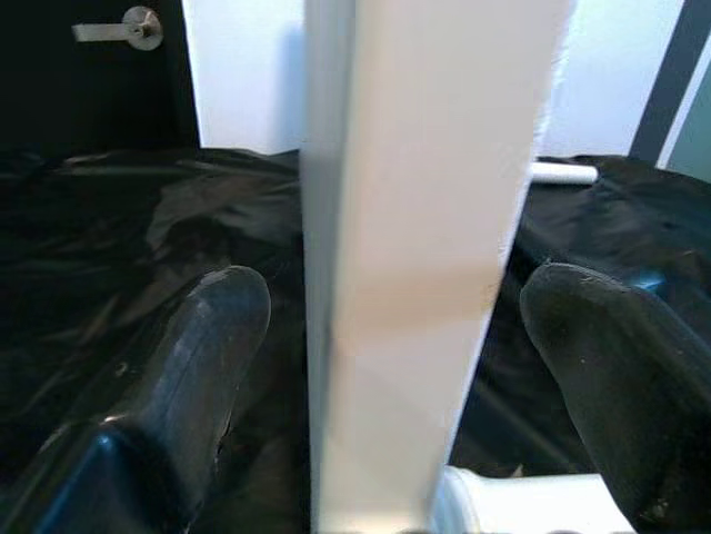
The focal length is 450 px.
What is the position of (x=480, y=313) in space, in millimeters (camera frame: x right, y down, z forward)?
(32, 12, 120)

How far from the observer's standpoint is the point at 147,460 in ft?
0.19

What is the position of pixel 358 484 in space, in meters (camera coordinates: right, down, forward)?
(-0.001, 0.074, 0.152)

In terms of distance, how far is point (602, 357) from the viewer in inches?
2.95

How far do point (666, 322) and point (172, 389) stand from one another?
0.240 ft

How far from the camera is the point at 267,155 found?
78.8cm

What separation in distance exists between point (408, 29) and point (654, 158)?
1014 mm

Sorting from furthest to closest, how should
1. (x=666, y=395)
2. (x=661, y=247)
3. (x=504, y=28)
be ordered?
(x=661, y=247)
(x=504, y=28)
(x=666, y=395)

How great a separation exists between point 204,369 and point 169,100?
0.86 meters

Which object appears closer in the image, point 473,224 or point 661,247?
point 473,224

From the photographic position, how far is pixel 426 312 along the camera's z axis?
0.383 feet

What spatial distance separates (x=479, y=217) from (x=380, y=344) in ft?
0.14

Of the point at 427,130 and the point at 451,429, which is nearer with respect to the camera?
the point at 427,130

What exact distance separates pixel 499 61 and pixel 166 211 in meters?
0.52

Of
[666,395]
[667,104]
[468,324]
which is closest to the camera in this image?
[666,395]

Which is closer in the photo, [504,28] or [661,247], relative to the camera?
[504,28]

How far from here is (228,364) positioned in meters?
0.08

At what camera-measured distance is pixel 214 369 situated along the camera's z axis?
73 mm

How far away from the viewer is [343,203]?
104mm

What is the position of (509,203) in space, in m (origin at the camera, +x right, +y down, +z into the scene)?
(0.035, -0.015, 0.105)

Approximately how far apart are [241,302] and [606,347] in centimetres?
6.6

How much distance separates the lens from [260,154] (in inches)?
29.29

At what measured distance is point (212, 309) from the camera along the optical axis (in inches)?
2.98
